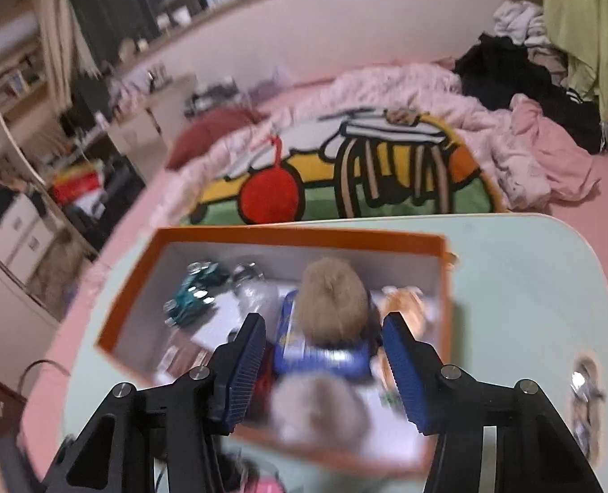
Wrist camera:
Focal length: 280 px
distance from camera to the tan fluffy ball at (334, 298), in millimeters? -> Looks like 166mm.
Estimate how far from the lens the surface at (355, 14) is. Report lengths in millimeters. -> 875mm.
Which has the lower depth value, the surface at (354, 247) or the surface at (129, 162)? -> The surface at (354, 247), it seems.
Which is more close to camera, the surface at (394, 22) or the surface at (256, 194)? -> It's the surface at (256, 194).
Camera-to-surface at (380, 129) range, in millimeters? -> That's 271mm.
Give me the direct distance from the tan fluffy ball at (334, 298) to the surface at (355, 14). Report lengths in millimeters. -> ~1285mm
